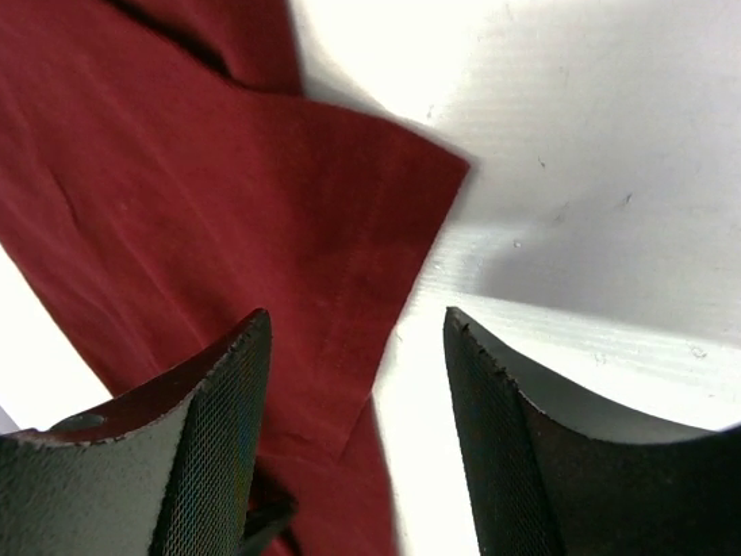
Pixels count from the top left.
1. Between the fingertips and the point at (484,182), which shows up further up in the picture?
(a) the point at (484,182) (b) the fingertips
a
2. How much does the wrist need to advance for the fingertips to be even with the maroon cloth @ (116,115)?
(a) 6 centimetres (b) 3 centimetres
a
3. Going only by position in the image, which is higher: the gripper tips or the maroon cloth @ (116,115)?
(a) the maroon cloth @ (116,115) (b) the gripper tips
a
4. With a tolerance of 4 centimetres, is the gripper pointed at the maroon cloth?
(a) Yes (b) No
b
